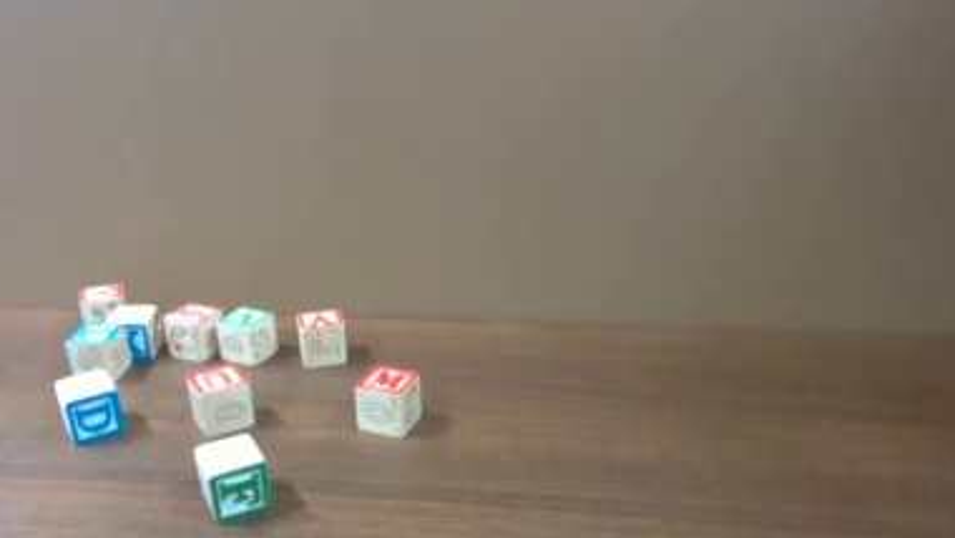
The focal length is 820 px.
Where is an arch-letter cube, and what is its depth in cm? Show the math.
Location: (388, 388)
Opposite edges: (388, 365), (388, 436)
Span in the image = 436 - 365 = 71 px
Real span ≈ 4.2 cm
Depth = focal length · real span / span in the image = 820 · 4.2 / 71 = 48.5 cm
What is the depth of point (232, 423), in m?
0.489
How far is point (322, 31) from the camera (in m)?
0.555
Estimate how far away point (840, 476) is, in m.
0.449
